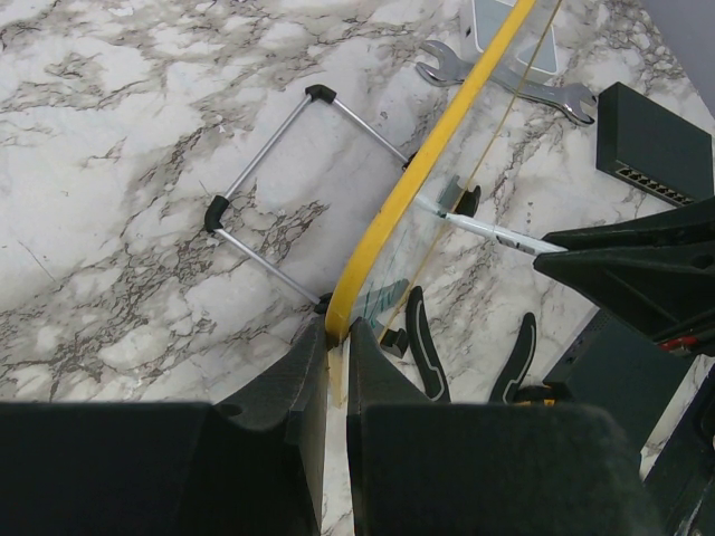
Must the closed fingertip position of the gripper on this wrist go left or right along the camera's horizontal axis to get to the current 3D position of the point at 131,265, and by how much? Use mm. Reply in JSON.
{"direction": "left", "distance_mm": 140}

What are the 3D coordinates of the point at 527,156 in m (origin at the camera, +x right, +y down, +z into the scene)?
(0.166, -0.116, 0.433)

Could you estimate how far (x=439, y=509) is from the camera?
30mm

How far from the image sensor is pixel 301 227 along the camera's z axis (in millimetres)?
326

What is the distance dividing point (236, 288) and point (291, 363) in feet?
0.69

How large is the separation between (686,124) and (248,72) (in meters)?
0.50

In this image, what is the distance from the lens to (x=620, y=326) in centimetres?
40.1

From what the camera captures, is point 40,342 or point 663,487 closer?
point 40,342

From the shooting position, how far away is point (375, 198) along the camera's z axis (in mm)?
355

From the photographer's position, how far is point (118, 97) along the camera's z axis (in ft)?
0.97

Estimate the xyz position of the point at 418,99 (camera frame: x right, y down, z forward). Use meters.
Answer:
(0.052, -0.157, 0.394)

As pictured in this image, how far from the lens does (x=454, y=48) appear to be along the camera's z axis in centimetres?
42.5

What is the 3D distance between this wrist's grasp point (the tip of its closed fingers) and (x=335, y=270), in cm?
18.2

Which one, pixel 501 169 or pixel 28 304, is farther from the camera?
pixel 501 169

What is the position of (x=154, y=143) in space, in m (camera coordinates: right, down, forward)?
(-0.142, -0.089, 0.299)

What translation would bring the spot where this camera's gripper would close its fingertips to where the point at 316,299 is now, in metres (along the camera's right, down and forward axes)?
(-0.025, 0.000, 0.169)

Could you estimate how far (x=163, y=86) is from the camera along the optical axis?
1.013 ft

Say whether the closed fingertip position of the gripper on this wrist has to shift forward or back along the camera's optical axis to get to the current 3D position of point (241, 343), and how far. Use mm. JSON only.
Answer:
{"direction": "forward", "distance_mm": 145}

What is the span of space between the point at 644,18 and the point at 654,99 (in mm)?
122

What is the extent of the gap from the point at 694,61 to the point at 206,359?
721 mm

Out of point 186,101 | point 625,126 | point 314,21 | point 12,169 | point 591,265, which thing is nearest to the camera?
point 591,265

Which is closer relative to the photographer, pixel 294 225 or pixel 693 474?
pixel 294 225

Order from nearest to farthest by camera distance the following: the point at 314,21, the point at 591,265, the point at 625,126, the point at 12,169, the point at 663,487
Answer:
the point at 591,265 → the point at 12,169 → the point at 314,21 → the point at 663,487 → the point at 625,126

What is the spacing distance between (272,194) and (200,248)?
0.07m

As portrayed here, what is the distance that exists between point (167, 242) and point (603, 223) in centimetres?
41.9

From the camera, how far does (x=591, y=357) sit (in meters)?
0.38

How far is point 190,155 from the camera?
30.6 cm
